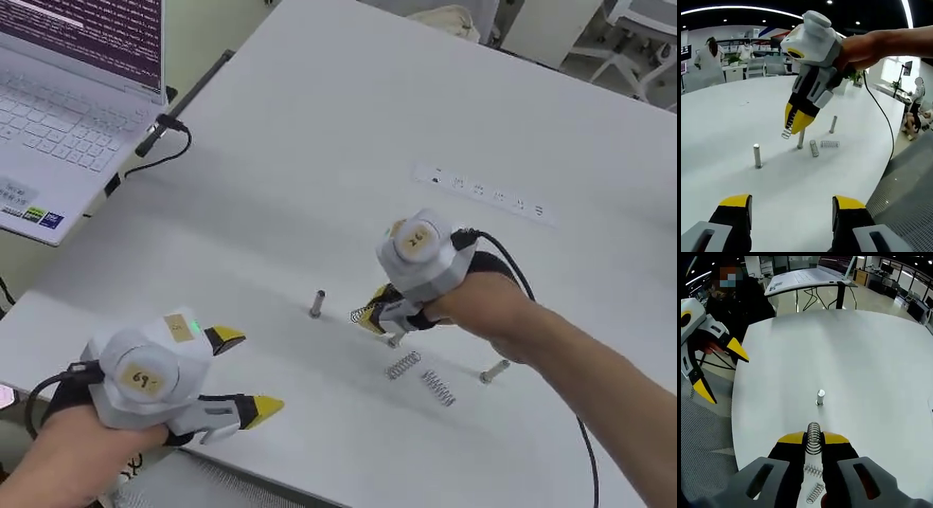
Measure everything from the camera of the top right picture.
Q: Pick the nearer of the surface at (744,42) and the pins at (801,138).
A: the pins at (801,138)
Q: farther from camera: the surface at (738,122) or the surface at (864,172)?
A: the surface at (738,122)
Q: If I drew a straight line from the surface at (744,42) to the pins at (801,138), how long would it be, in centimeters? Roughly is fine.
A: 587 cm
Q: Let me know the depth of the surface at (750,37). [centimeters] Roughly is fine.
A: 424 cm
Q: I want to know how far the surface at (721,152) is from the camera. [centimeters] Roughly is fine.
A: 27 cm
